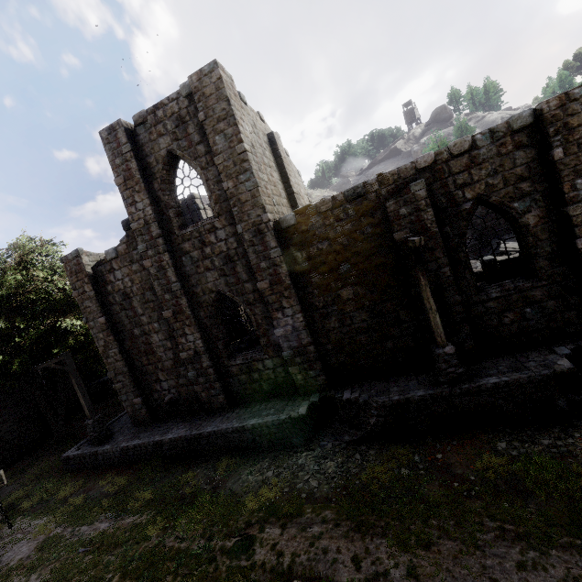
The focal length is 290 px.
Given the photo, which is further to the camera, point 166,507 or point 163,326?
point 163,326

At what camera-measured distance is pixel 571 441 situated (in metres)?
7.36

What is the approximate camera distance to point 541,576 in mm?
5000

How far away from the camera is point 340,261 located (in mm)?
10833

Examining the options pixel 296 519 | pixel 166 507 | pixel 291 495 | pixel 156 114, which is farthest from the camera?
pixel 156 114

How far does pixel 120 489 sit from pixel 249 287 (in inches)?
368

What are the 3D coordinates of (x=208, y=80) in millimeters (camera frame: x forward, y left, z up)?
(10629, 2997, 7656)

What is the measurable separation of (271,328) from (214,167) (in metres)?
6.78

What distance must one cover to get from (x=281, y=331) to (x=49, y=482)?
12208 mm

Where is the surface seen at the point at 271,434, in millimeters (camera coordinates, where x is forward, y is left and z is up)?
(10661, 707, -5219)

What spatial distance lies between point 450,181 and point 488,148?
1.35 meters

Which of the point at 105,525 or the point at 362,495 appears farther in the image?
the point at 105,525

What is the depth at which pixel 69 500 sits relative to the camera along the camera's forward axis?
11525 mm

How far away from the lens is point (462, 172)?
929 centimetres

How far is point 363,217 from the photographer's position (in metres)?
10.4

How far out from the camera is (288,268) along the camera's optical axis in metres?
11.3

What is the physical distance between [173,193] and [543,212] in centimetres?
1328

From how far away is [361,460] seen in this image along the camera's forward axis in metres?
8.95

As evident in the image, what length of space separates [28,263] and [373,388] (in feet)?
61.3

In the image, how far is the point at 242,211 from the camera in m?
11.2

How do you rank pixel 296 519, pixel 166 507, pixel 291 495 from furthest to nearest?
pixel 166 507 > pixel 291 495 > pixel 296 519

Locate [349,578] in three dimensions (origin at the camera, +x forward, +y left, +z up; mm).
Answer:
(5899, -1176, -5780)
